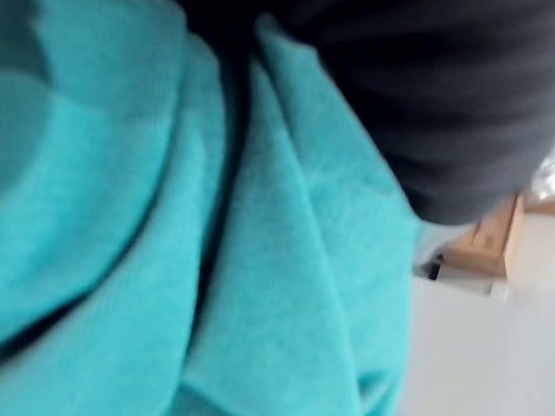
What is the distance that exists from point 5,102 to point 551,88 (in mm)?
114

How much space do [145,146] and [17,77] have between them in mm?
27

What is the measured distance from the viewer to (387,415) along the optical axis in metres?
0.099

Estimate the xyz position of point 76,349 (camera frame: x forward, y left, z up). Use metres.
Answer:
(0.067, 0.045, -0.032)

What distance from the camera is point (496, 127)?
7.1 cm

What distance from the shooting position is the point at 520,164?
0.272 ft

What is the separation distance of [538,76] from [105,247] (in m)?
0.100

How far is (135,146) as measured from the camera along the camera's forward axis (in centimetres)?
6.8

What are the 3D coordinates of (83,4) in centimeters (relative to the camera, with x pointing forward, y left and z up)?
(6.3, 4.0, 4.2)

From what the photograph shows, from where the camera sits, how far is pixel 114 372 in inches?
2.80

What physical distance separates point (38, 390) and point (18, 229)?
37 millimetres

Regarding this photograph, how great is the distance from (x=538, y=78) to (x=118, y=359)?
0.366ft

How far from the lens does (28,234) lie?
6.2 centimetres

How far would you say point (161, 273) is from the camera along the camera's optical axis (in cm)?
6.8

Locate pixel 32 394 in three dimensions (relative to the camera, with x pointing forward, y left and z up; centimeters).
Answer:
(6.7, 5.6, -4.2)

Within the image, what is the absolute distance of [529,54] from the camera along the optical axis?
62mm

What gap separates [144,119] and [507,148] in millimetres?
89

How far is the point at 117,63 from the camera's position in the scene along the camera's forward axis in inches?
2.64
